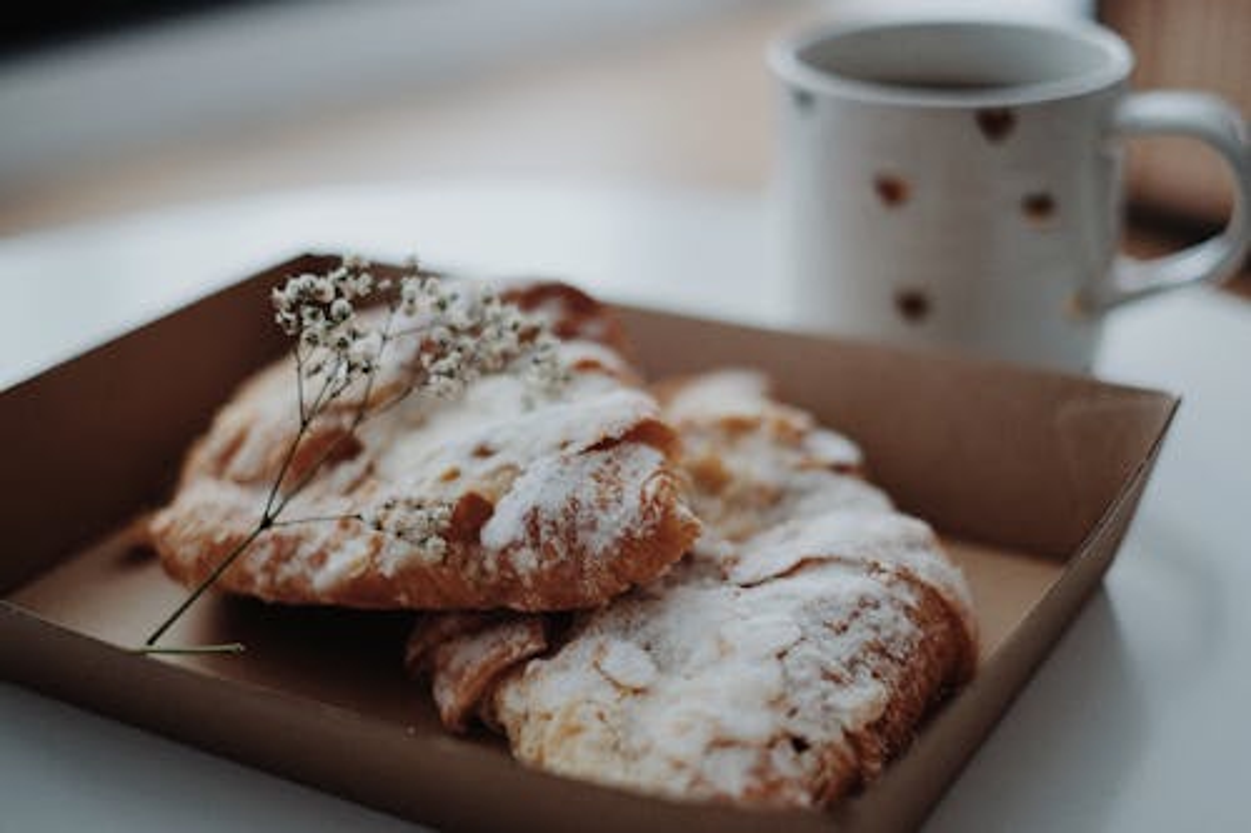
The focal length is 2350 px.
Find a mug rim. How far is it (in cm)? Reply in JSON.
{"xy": [949, 98], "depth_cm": 58.9}
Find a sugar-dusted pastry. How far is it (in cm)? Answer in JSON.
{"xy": [734, 629], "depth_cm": 46.4}
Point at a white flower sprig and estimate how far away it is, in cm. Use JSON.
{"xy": [354, 368], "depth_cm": 49.6}
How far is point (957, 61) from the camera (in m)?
0.642
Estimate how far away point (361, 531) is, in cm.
48.8
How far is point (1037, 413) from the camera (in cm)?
55.5
